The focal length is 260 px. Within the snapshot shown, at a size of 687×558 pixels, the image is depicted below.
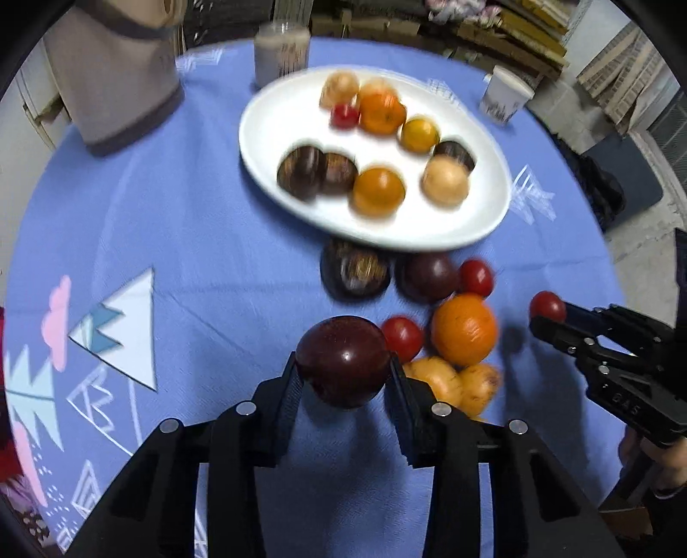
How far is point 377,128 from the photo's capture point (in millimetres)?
218

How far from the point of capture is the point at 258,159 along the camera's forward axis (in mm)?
174

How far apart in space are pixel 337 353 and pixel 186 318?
0.121 metres

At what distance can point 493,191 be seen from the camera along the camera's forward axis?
0.213 meters

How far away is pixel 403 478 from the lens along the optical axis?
0.486 feet

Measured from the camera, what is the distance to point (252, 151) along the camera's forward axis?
0.573 feet

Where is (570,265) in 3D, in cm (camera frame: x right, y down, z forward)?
(28.1, -3.3, 23.9)

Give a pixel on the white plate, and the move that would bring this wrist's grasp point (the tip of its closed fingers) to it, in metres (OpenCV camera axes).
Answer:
(275, 129), offset (-0.065, -0.187, 0.077)

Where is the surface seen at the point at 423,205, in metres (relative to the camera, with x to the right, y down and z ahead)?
(0.067, -0.074, 0.210)

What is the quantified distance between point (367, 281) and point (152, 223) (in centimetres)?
18.5

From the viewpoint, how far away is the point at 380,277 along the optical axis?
170 mm

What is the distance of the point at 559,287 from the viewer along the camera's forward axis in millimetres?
223

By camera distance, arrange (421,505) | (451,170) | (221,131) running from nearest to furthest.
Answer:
1. (421,505)
2. (451,170)
3. (221,131)

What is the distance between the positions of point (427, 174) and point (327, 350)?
0.567ft

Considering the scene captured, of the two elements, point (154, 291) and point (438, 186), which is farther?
point (438, 186)

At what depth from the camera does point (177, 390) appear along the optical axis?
0.144 meters

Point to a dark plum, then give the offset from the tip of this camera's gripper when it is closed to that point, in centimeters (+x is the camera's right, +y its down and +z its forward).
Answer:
(344, 361), offset (0.0, -0.7, -2.6)

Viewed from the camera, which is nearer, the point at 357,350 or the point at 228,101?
the point at 357,350

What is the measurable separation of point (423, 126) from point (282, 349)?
0.733ft
